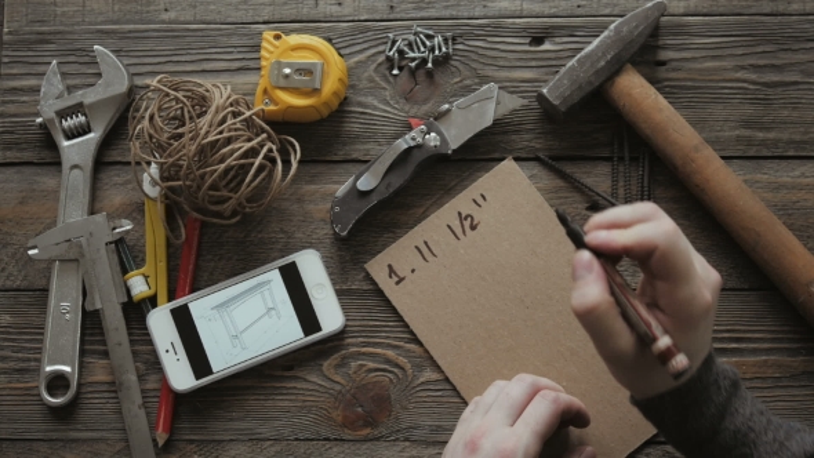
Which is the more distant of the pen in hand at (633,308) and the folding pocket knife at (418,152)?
The folding pocket knife is further.

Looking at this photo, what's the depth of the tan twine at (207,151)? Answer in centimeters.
Around 75.5 centimeters.

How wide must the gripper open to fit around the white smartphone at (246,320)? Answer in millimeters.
Maybe 60 millimeters.

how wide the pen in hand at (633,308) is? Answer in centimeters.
My estimate is 1.2 centimeters.

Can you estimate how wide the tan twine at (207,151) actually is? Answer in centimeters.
That'd be about 9.8 centimeters.

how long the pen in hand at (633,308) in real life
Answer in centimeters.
around 11.1 centimeters

